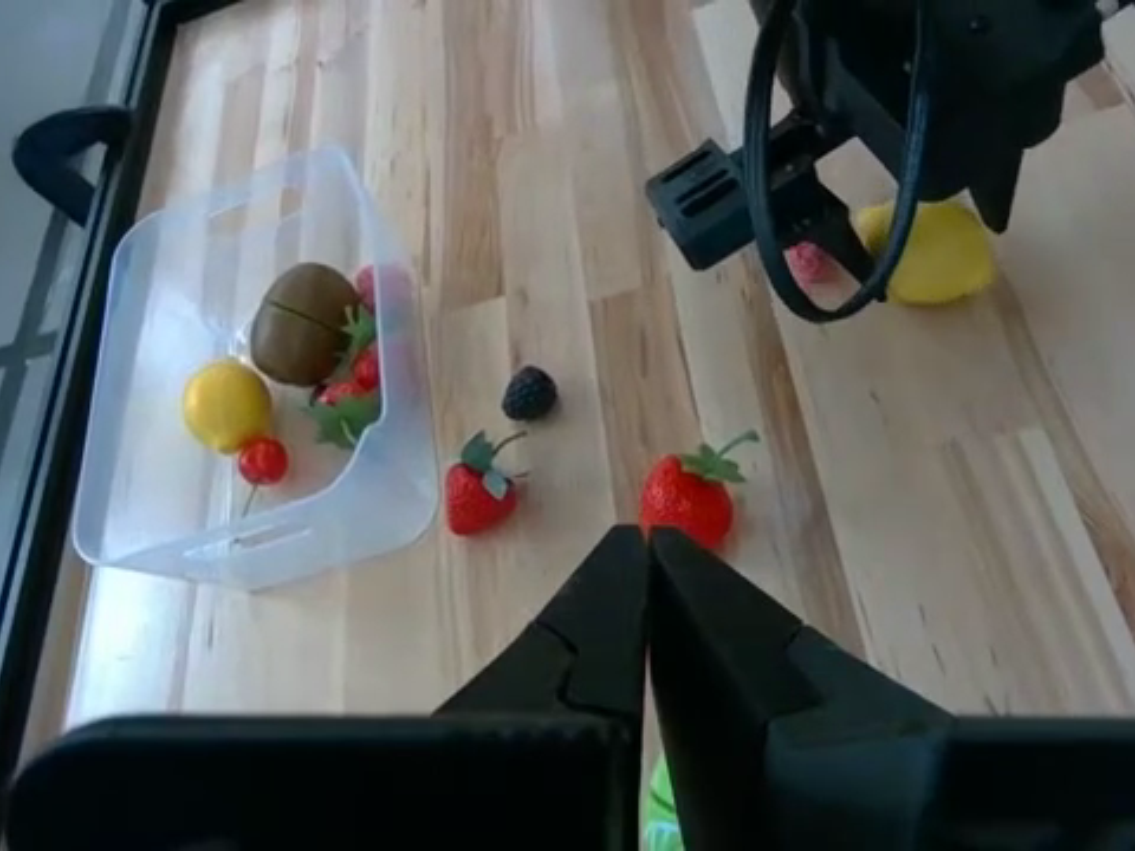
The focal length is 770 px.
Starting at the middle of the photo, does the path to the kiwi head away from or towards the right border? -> Away from.
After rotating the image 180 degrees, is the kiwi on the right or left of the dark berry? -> Right.
